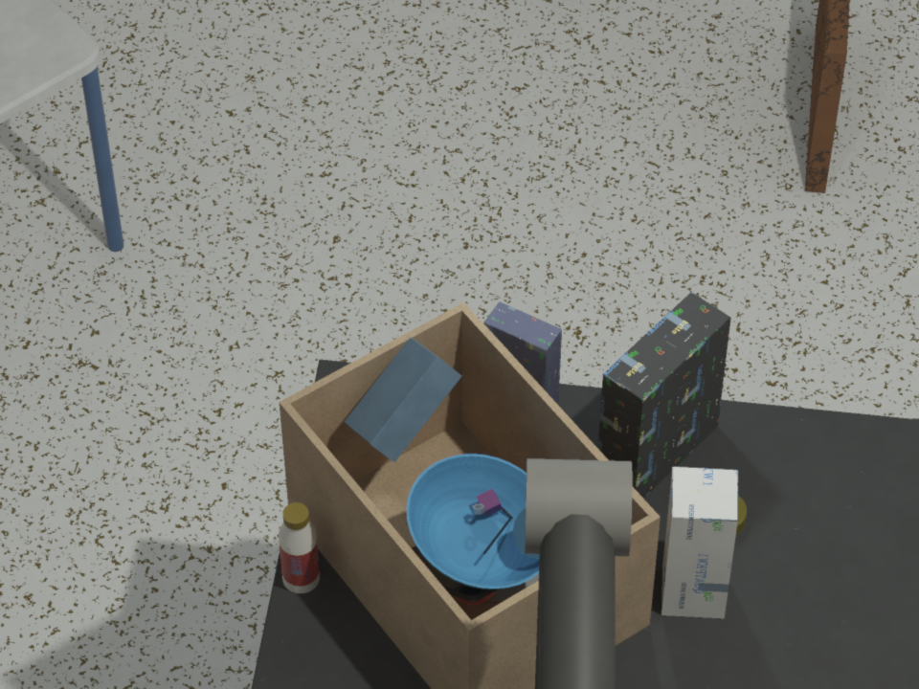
1. From where the camera stands, is the surface at 573,579 or the bowl near 467,531 closer?
a) the bowl near 467,531
b) the surface at 573,579
b
2. What depth would a depth sensor at the camera report for the surface at 220,383?
a) 8.39 m
b) 4.38 m
c) 30.89 m
d) 16.10 m
b
3. What's the z-distance of the box near 665,392 from the camera?
a) 14.80 m
b) 6.84 m
c) 32.01 m
d) 3.16 m
d
4. Can you tell how far the bottle near 299,549 is from the camera?
a) 3.14 m
b) 1.35 m
c) 2.06 m
d) 0.89 m
a
5. Check whether the surface at 668,413 lies at a greater depth than the surface at 245,116.
a) Yes
b) No
b
6. closer one? the surface at 741,457 / the surface at 339,13
a) the surface at 339,13
b) the surface at 741,457
b
7. What depth would a depth sensor at the camera report for the surface at 413,191?
a) 4.64 m
b) 2.56 m
a
